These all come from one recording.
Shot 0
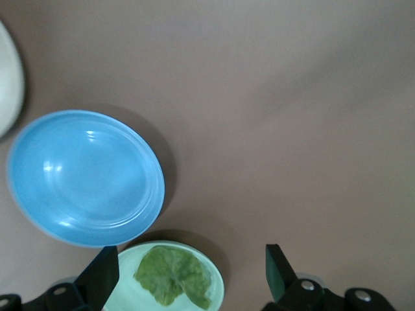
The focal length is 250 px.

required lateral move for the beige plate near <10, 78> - left
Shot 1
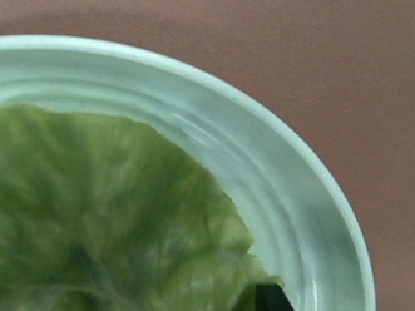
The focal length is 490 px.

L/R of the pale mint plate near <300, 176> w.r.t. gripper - right
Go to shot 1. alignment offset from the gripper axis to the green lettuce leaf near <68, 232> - left by 11 mm and up by 29 mm
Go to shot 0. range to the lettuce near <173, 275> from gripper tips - 261 mm
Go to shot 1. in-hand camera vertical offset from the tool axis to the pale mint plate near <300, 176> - up by 47 mm
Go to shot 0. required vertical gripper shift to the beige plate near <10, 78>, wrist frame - up by 136 mm
